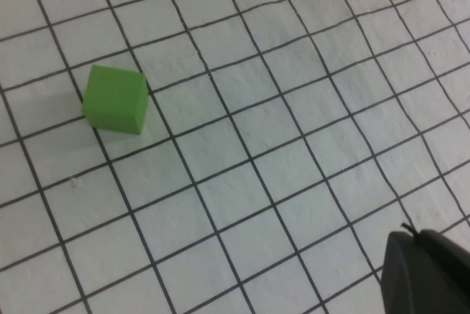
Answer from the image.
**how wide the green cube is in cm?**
4 cm.

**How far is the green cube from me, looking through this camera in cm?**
26 cm.

